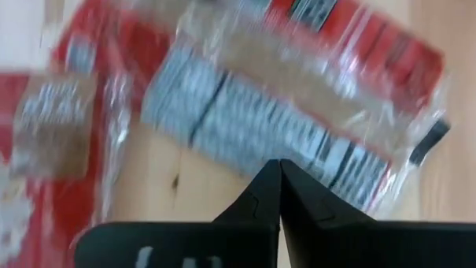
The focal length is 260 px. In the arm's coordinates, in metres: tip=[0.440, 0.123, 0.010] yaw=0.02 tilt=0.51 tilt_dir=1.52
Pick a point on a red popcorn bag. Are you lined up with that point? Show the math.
Red popcorn bag: at (65, 109)
Spot straight below the gripper: (272, 169)
Gap right in the image: about -0.100 m
Gap up in the image: about 0.028 m
Image right, in the arm's axes = (cos(yaw), sin(yaw)) = (cos(0.02), sin(0.02)) = (1.000, 0.020)
Image up, in the arm's axes = (-sin(yaw), cos(yaw)) = (-0.020, 1.000)
Move = gap right * image right + gap up * image up = -0.100 * (1.000, 0.020) + 0.028 * (-0.020, 1.000) = (-0.101, 0.026) m
Target = tip + move = (0.440, 0.123) + (-0.101, 0.026) = (0.339, 0.149) m
Length of the move = sqrt((-0.101)^2 + 0.026^2) = 0.104 m
Lined up (within 0.02 m)? 0.104 >= 0.02, so no
